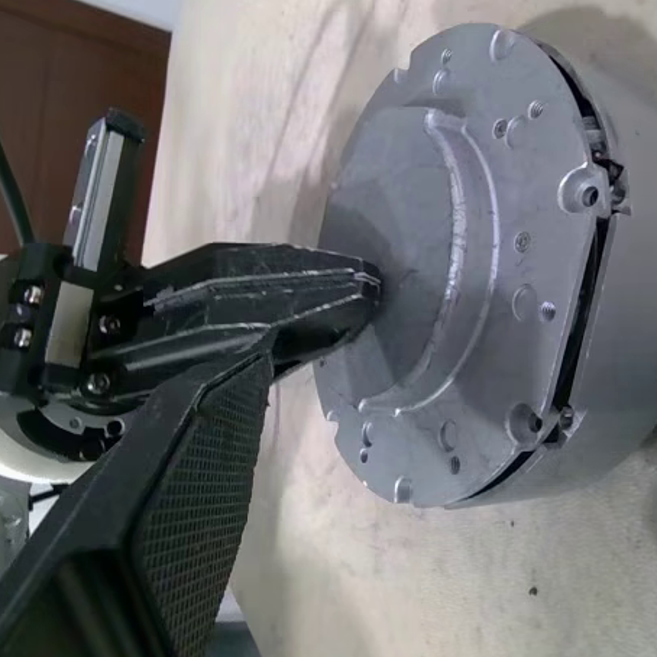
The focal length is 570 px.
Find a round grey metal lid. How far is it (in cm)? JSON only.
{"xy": [471, 193], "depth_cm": 10.3}
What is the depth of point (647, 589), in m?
0.103
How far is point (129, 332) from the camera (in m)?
0.132
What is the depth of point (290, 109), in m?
0.268
